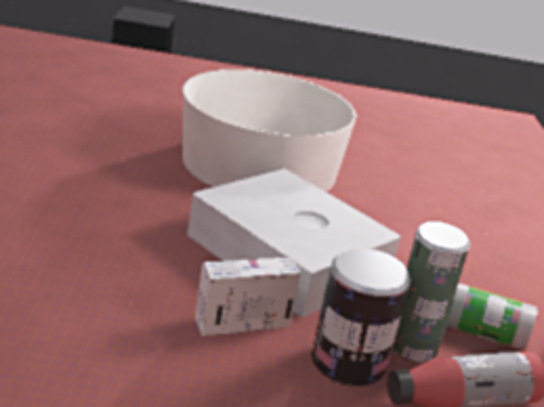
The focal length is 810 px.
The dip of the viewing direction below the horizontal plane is 27°.
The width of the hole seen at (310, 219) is 4.3 centimeters.
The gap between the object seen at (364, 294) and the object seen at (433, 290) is 1.6 centimeters.
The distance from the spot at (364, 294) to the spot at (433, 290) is 9.0 centimeters.
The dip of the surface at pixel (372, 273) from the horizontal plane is 0°.
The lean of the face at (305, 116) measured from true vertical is 6°.
